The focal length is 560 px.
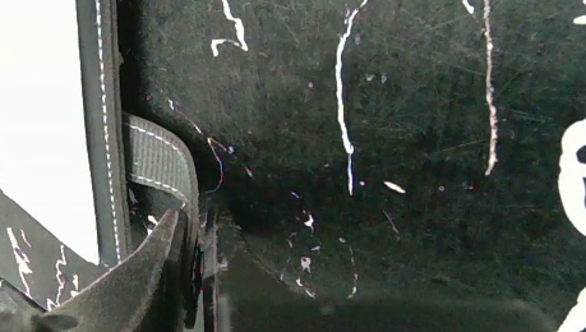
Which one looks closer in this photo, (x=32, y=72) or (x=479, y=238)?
(x=479, y=238)

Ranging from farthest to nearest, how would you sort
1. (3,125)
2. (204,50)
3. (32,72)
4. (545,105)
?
(3,125) > (32,72) > (204,50) > (545,105)

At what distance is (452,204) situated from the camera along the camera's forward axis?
112mm

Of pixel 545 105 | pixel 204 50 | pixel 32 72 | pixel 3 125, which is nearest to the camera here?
pixel 545 105

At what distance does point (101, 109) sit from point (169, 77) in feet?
0.074

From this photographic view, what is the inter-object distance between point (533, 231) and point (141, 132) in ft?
0.316

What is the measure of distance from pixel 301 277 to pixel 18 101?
10.3 centimetres

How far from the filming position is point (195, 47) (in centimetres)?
12.8

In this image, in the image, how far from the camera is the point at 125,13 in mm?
134

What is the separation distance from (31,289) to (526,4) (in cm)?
24.5

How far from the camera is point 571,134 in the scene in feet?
0.309

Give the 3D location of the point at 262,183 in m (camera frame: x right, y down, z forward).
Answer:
(-0.008, 0.004, 0.137)

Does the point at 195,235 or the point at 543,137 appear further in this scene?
the point at 195,235

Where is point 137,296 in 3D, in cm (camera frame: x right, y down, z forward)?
(-2.4, 2.0, 8.3)

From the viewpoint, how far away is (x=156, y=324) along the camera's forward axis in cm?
7.1

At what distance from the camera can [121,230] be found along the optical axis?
0.548 ft

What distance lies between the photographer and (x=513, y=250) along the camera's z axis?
109 millimetres

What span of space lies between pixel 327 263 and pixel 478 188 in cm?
4.4

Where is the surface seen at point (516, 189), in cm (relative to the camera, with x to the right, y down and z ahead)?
(3.9, 0.4, 10.3)

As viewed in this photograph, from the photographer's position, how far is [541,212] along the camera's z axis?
0.338 ft

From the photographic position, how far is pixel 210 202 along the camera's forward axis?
150 millimetres

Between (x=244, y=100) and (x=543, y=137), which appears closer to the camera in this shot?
(x=543, y=137)
